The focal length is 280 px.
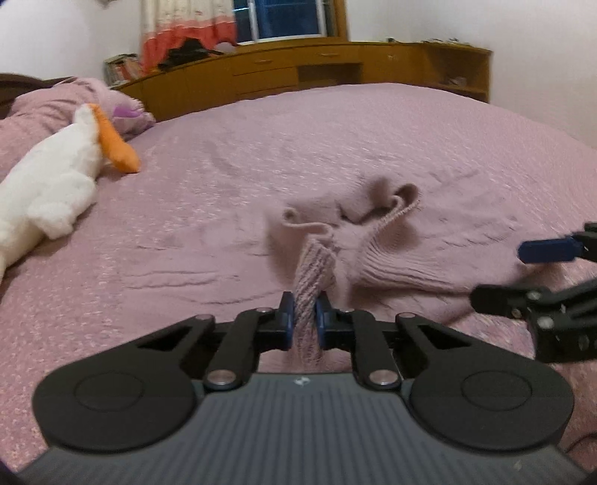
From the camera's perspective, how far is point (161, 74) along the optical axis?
5.846 ft

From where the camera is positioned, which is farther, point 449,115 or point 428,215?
point 449,115

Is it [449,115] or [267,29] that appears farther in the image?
[267,29]

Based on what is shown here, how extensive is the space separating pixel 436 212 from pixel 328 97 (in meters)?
0.95

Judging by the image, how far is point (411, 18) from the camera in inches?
85.35

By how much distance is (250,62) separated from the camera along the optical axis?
1.94 metres

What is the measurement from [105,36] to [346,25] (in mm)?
2412

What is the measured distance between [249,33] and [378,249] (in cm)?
285.2

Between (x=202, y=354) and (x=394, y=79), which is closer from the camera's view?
(x=202, y=354)

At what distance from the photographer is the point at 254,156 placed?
0.55m

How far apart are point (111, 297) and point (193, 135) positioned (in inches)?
25.89

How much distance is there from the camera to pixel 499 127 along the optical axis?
1.965ft

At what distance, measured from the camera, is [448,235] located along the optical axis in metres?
0.26

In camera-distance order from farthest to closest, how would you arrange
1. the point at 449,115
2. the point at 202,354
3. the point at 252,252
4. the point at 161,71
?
the point at 161,71 → the point at 449,115 → the point at 252,252 → the point at 202,354

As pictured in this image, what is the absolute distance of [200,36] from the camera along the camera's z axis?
74.78 inches

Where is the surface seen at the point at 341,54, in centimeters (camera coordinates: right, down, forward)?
(33.3, -154.3, 206.0)

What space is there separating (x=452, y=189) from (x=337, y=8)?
2.84 meters

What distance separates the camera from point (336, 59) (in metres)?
2.08

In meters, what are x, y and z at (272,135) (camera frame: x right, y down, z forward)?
(-0.075, -0.229, 0.645)

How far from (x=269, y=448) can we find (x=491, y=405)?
0.05 meters

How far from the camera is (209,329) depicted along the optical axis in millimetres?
86

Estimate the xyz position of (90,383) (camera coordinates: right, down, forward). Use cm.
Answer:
(-5.3, 3.8, 4.5)

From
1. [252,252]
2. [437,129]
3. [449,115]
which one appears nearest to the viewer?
[252,252]
